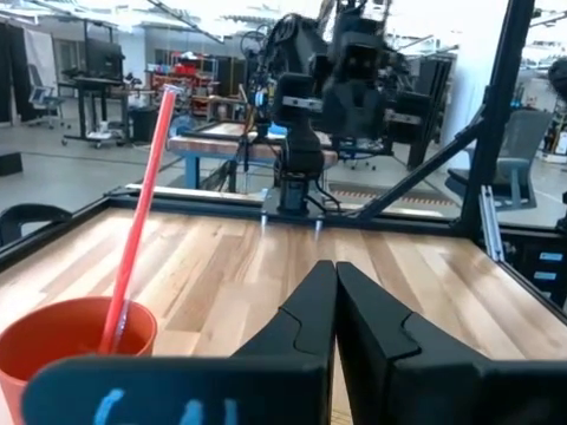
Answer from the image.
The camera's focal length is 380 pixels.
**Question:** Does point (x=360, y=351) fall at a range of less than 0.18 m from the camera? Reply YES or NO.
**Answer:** YES

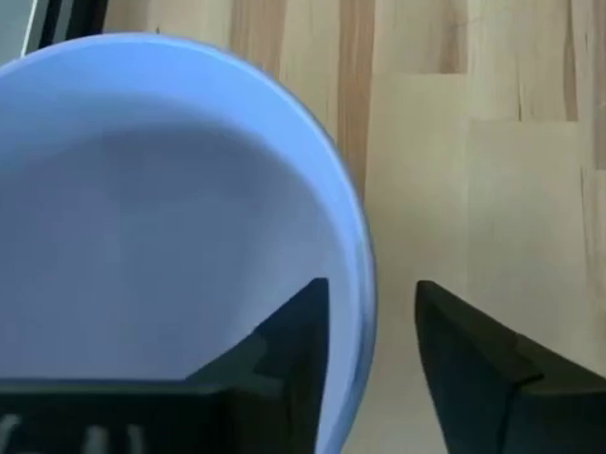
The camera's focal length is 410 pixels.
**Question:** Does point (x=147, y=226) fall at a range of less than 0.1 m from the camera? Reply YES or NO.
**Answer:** NO

